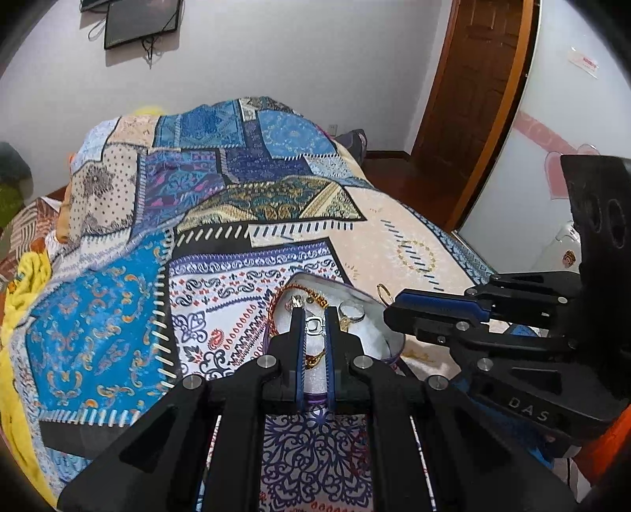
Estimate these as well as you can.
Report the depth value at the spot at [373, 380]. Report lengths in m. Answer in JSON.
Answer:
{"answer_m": 0.069}
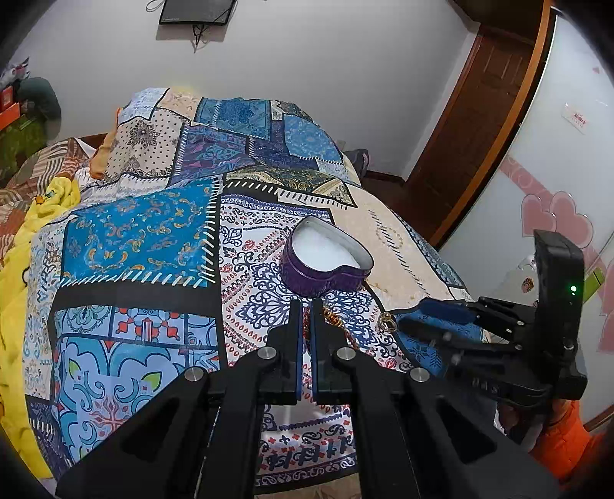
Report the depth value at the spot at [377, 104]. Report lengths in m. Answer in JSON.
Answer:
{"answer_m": 1.562}
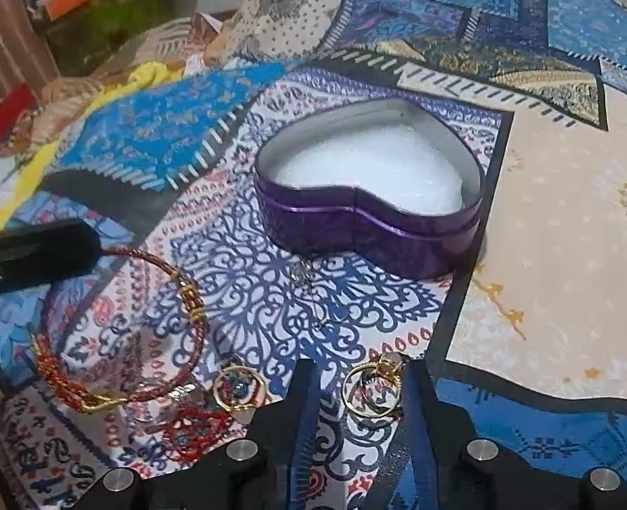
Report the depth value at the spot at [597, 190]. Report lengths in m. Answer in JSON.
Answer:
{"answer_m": 0.195}
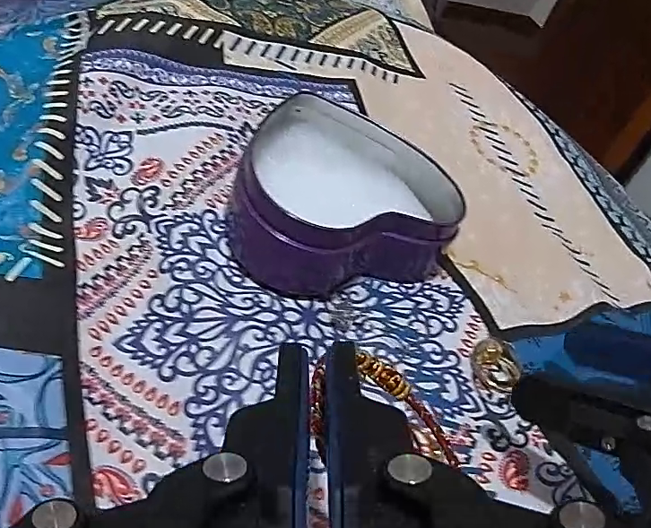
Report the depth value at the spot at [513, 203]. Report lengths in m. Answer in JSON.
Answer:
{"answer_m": 0.326}
